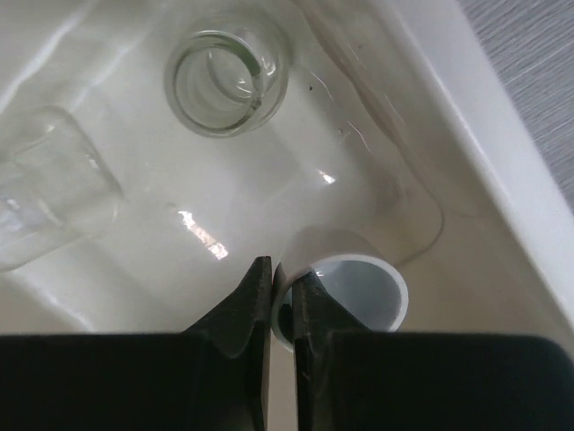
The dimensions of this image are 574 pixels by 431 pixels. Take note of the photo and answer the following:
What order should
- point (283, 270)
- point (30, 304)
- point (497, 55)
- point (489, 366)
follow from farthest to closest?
point (30, 304), point (497, 55), point (283, 270), point (489, 366)

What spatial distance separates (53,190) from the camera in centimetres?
23.2

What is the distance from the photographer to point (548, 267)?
0.089 m

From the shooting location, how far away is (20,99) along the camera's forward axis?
18.8 cm

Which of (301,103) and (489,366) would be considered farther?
(301,103)

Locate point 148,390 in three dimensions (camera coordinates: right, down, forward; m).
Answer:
(-0.011, 0.014, 0.031)

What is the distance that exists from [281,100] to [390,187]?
0.079 meters

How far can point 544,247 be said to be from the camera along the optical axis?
0.289 feet

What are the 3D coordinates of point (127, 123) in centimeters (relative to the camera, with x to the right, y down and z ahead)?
(-8.7, -5.0, 21.5)

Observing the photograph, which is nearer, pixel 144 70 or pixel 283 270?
pixel 283 270

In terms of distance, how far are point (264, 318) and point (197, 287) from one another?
0.184 meters

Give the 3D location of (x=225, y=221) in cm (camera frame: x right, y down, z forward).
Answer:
(-3.8, 0.4, 24.1)

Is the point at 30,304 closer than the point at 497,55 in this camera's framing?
No

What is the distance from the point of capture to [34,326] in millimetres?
256

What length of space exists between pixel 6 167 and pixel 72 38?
9.3 cm

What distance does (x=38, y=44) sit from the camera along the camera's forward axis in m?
0.177

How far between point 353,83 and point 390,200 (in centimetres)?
7.1

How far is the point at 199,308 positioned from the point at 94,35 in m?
0.175

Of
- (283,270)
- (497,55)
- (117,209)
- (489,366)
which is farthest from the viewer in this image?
(117,209)

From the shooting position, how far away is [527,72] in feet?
0.655

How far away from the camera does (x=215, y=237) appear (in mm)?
245

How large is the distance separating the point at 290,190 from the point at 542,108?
0.468 feet

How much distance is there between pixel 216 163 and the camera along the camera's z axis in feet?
0.737
